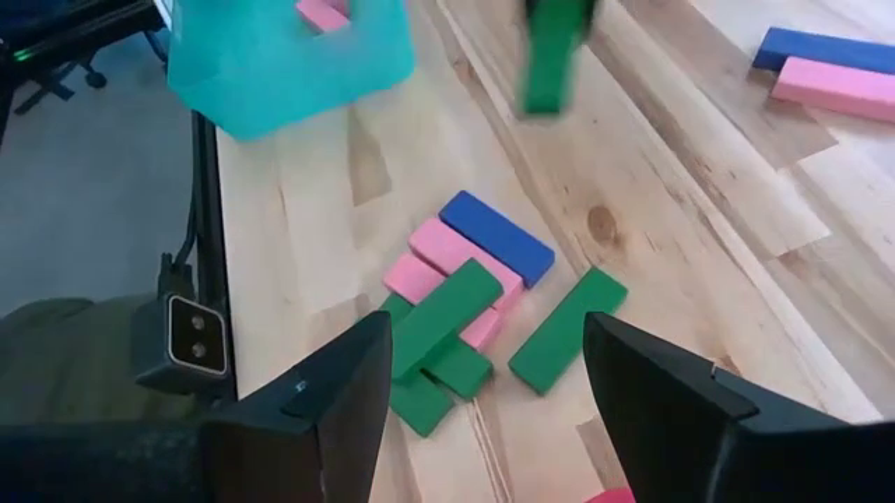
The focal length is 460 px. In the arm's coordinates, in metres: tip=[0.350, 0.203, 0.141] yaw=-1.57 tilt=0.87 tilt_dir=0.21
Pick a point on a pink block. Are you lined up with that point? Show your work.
Pink block: pixel (853, 91)
Spot straight below the gripper: (547, 417)
Error right in the image ≈ 0.199 m
Error up in the image ≈ 0.180 m
Image right, in the arm's axes = (cos(yaw), sin(yaw)) = (cos(-1.57), sin(-1.57)) = (0.001, -1.000)
Image up, in the arm's axes = (-sin(yaw), cos(yaw)) = (1.000, 0.001)
Move = error right · image right + error up · image up = 0.199 · (0.001, -1.000) + 0.180 · (1.000, 0.001) = (0.180, -0.199) m
New position = tip + move = (0.350, 0.203) + (0.180, -0.199) = (0.530, 0.004) m
Length of the move = √(0.180² + (-0.199)²) = 0.268 m
Lined up (within 0.02 m)? 0.268 ≥ 0.02, so no
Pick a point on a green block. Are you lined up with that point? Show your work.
Green block: pixel (546, 355)
Spot straight below the gripper: (547, 417)
Error right in the image ≈ 0.002 m
Error up in the image ≈ 0.029 m
Image right, in the arm's axes = (cos(yaw), sin(yaw)) = (cos(-1.57), sin(-1.57)) = (0.001, -1.000)
Image up, in the arm's axes = (-sin(yaw), cos(yaw)) = (1.000, 0.001)
Move = error right · image right + error up · image up = 0.002 · (0.001, -1.000) + 0.029 · (1.000, 0.001) = (0.029, -0.002) m
New position = tip + move = (0.350, 0.203) + (0.029, -0.002) = (0.379, 0.201) m
Length of the move = √(0.029² + (-0.002)²) = 0.029 m
Lined up (within 0.02 m)? 0.029 ≥ 0.02, so no
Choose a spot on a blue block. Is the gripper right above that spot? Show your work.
Blue block: pixel (485, 228)
Spot straight below the gripper: (547, 417)
Error right in the image ≈ -0.027 m
Error up in the image ≈ 0.109 m
Image right, in the arm's axes = (cos(yaw), sin(yaw)) = (cos(-1.57), sin(-1.57)) = (0.001, -1.000)
Image up, in the arm's axes = (-sin(yaw), cos(yaw)) = (1.000, 0.001)
Move = error right · image right + error up · image up = -0.027 · (0.001, -1.000) + 0.109 · (1.000, 0.001) = (0.109, 0.027) m
New position = tip + move = (0.350, 0.203) + (0.109, 0.027) = (0.459, 0.230) m
Length of the move = √(0.109² + 0.027²) = 0.112 m
Lined up (within 0.02 m)? 0.112 ≥ 0.02, so no
